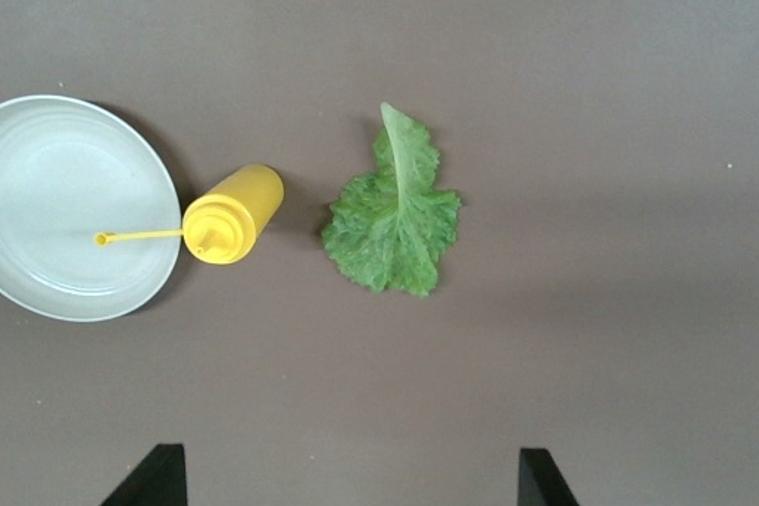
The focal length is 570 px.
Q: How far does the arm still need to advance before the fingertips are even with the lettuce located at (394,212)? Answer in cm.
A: Roughly 34 cm.
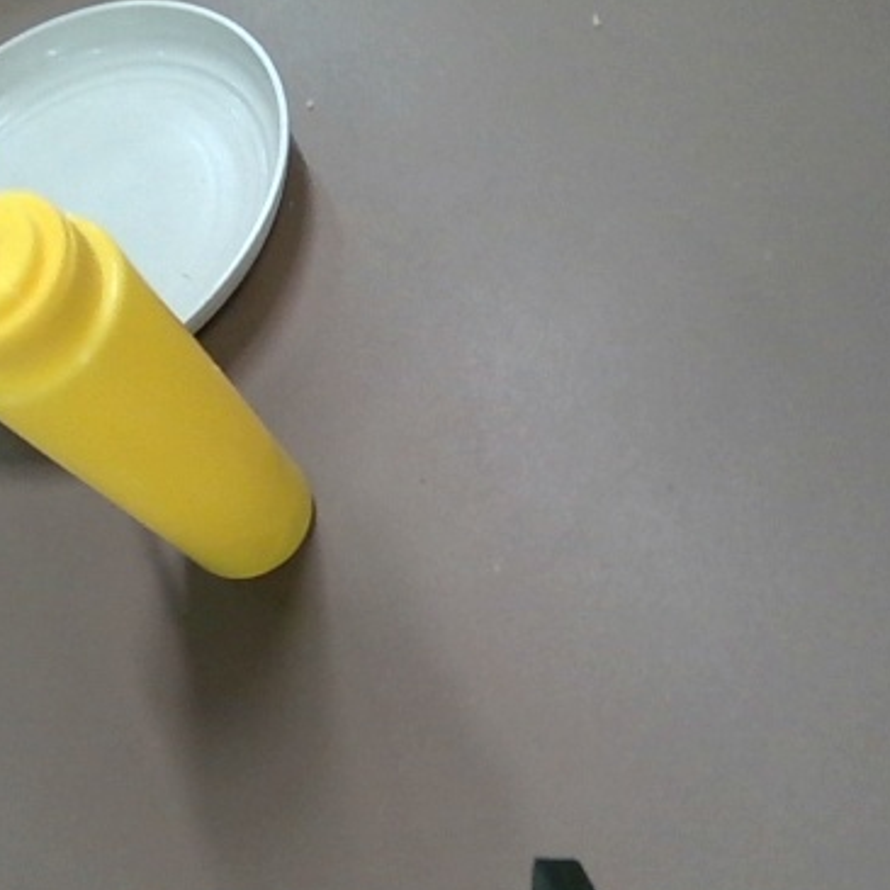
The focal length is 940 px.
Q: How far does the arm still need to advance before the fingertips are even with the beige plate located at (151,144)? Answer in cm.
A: Roughly 26 cm.
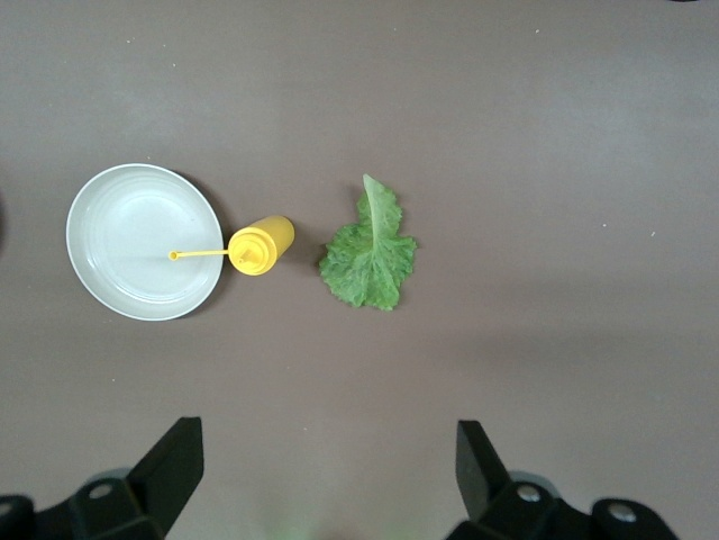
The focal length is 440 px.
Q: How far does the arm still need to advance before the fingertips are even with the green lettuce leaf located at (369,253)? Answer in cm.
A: Roughly 39 cm.
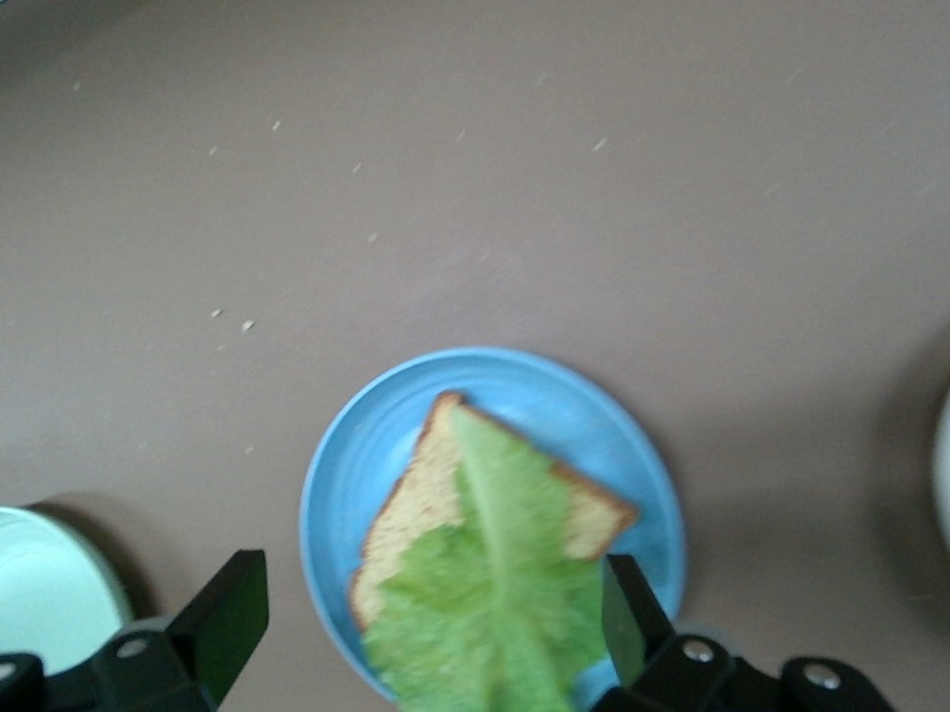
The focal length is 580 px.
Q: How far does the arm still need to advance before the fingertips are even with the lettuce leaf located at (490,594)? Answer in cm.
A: Roughly 10 cm.
